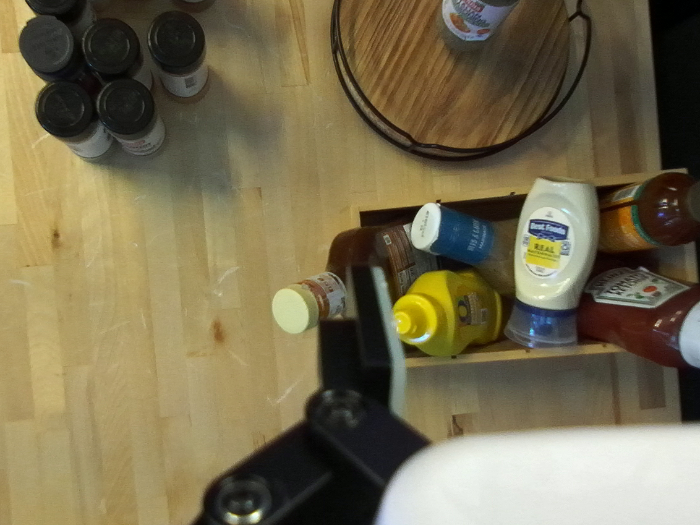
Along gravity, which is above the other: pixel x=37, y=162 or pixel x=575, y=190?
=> pixel x=575, y=190
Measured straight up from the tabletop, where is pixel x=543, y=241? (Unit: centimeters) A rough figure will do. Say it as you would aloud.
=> thirteen centimetres
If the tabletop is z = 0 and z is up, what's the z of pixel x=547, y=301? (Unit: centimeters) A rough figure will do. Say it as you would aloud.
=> twelve centimetres
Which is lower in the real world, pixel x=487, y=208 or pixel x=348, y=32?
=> pixel x=348, y=32
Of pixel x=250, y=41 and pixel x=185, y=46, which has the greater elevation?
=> pixel x=185, y=46
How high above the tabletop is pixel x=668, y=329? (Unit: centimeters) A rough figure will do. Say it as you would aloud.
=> nineteen centimetres
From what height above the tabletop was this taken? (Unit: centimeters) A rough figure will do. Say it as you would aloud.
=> sixty-two centimetres
